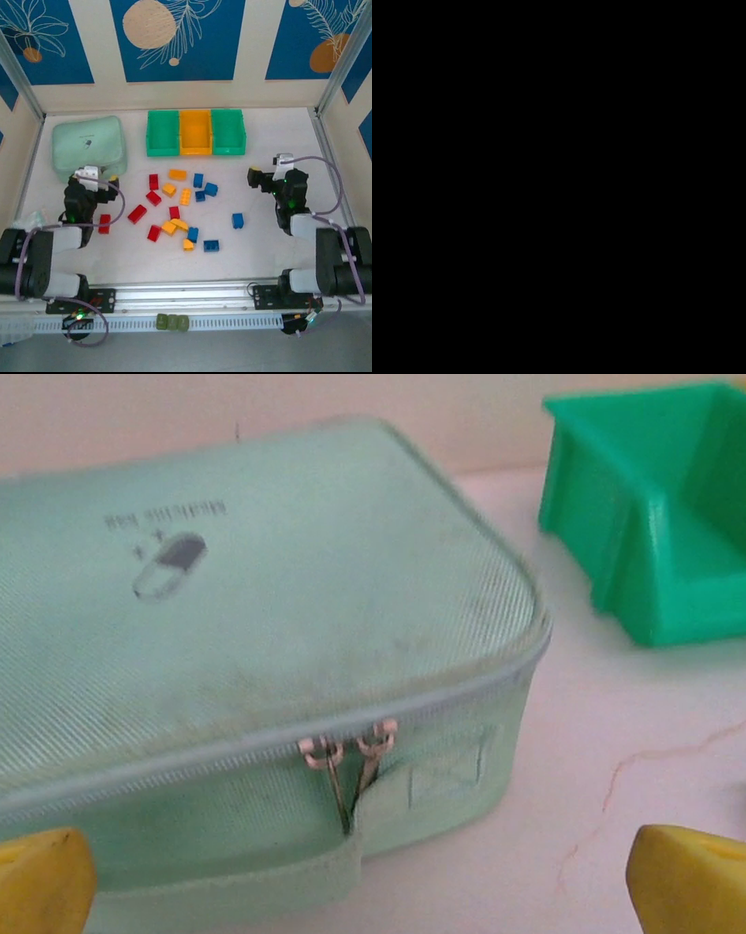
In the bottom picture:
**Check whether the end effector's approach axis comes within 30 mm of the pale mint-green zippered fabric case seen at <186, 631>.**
No

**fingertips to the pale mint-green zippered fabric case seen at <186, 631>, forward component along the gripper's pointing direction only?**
Roughly 0.096 m

